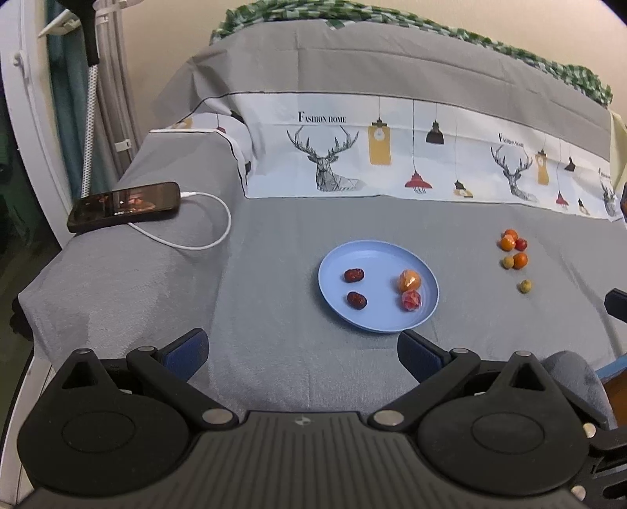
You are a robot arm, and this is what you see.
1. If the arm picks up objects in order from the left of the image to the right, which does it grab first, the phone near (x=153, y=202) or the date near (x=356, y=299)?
The phone
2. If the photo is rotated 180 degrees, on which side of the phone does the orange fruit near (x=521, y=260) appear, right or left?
Left
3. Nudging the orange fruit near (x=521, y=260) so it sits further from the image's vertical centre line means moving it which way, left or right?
Right
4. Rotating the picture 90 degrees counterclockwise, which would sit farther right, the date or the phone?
The date
